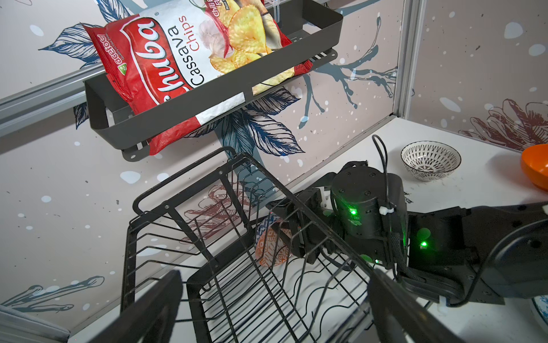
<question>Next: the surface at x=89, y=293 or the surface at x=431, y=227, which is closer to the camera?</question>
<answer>the surface at x=431, y=227</answer>
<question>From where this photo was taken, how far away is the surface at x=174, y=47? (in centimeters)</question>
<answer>27.4 centimeters</answer>
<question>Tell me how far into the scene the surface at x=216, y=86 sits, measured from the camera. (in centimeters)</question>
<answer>26.6 centimeters</answer>
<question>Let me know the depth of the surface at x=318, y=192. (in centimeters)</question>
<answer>32.2 centimeters</answer>
